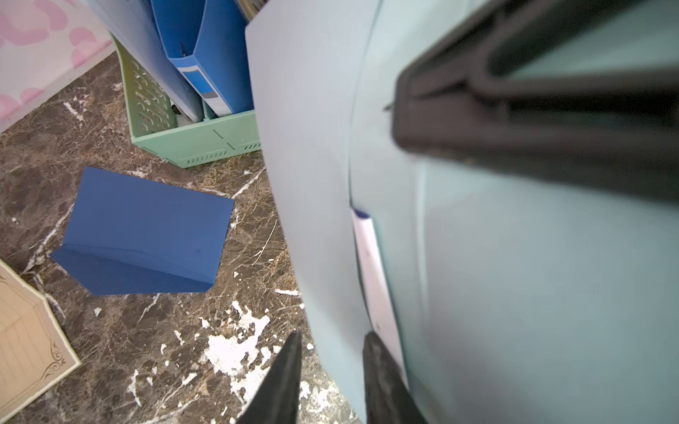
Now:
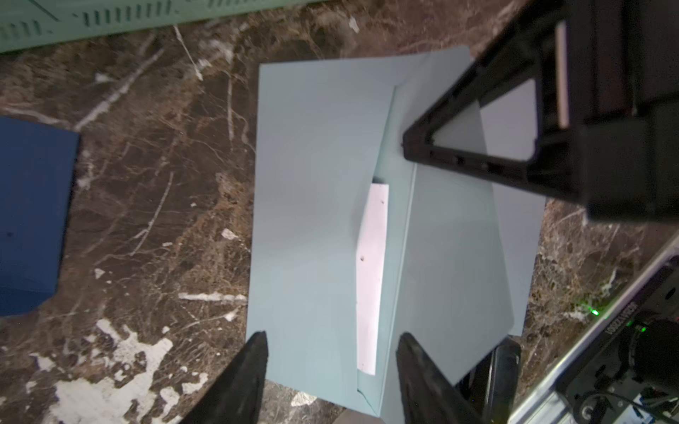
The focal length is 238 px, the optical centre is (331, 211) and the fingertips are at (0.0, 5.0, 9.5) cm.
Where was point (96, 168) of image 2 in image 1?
[240, 217]
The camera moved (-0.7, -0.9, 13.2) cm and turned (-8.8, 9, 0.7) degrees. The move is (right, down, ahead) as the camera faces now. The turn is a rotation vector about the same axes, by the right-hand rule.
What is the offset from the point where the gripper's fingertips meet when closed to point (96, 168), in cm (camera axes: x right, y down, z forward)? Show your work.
In image 1: (240, 217)
Lens distortion: small
Corrected for the turn = (240, 217) rotated by (8.8, -9, -0.7) degrees = (193, 181)
Parallax in x = 193 - 96 = 97 px
Pixels from centre = 193 - 331 = -138 px
Depth = (focal length * move right - pixels from centre * move ahead) / parallax = (238 * (-0.7) - (-138) * 13.2) / 97 = (-166.6 - (-1821.6)) / 97 = 1655 / 97 = 17.1 cm
Right of the camera: about -17.0 cm
Down from the camera: about -2.9 cm
From the fingertips = (right, down, depth) - fingertips = (-17.0, -2.9, 17.1) - (0.0, 5.0, 9.5) = (-17.0, -7.9, 7.6) cm
Between the fingers? no
